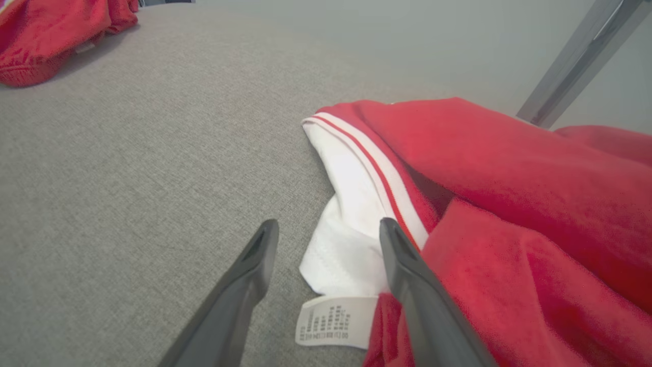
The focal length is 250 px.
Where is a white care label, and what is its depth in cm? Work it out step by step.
Pixel: (331, 321)
Edge pixels: (334, 345), (337, 297)
Apparent span = √((337 − 334)² + (345 − 297)²) = 48 px
Physical span ≈ 2.0 cm
Depth = focal length × physical span / apparent span = 250 × 2.0 / 48 = 10.4 cm
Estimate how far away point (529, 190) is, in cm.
9.1
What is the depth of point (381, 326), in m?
0.10
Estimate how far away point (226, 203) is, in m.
0.15
